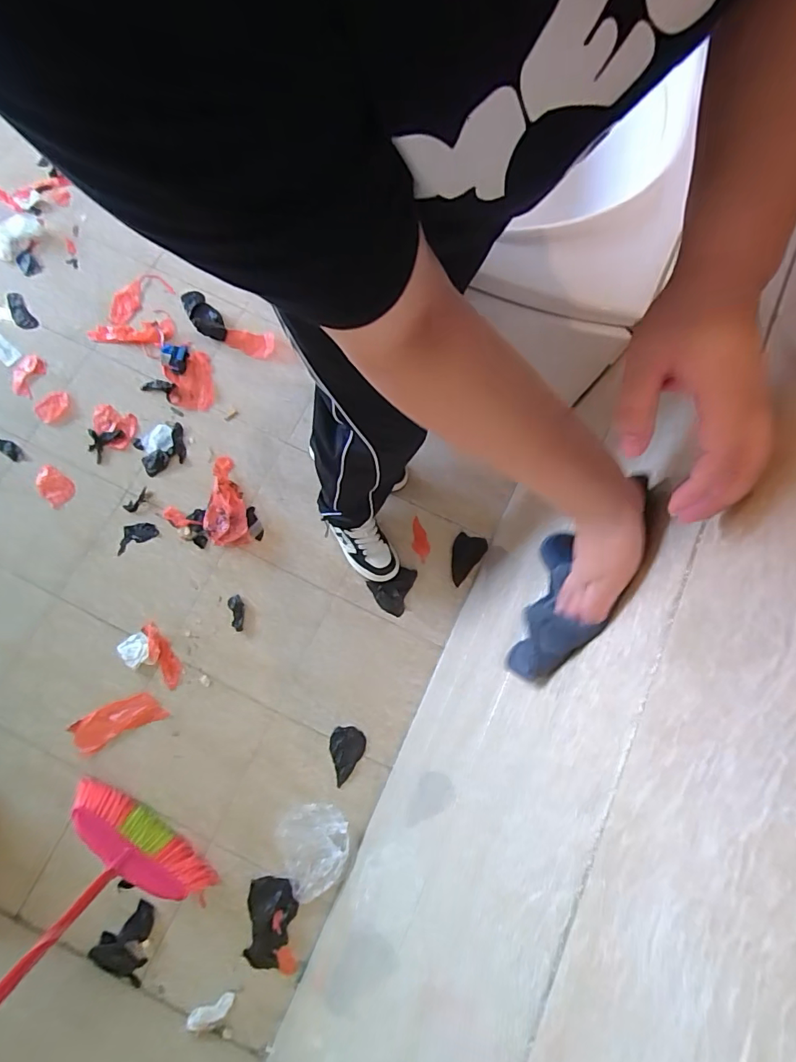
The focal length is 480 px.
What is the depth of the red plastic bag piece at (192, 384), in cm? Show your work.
Endpoints: (195, 350), (195, 411)
Real span ≈ 16.7 cm
Span in the image = 411 − 350 = 61 px
Depth = focal length × real span / span in the image = 480 × 16.7 / 61 = 131.4 cm
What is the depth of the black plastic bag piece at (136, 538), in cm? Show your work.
Endpoints: (117, 550), (159, 530)
Real span ≈ 11.8 cm
Span in the image = √((159 − 117)² + (550 − 530)²) = 47 px
Depth = focal length × real span / span in the image = 480 × 11.8 / 47 = 120.5 cm
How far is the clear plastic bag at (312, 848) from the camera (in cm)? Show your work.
Endpoints: (311, 803), (311, 902)
Real span ≈ 22.4 cm
Span in the image = 902 − 803 = 99 px
Depth = focal length × real span / span in the image = 480 × 22.4 / 99 = 108.6 cm
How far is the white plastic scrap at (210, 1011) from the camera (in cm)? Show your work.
Endpoints: (185, 1028), (234, 1002)
Real span ≈ 12.7 cm
Span in the image = √((234 − 185)² + (1028 − 1002)²) = 55 px
Depth = focal length × real span / span in the image = 480 × 12.7 / 55 = 110.8 cm
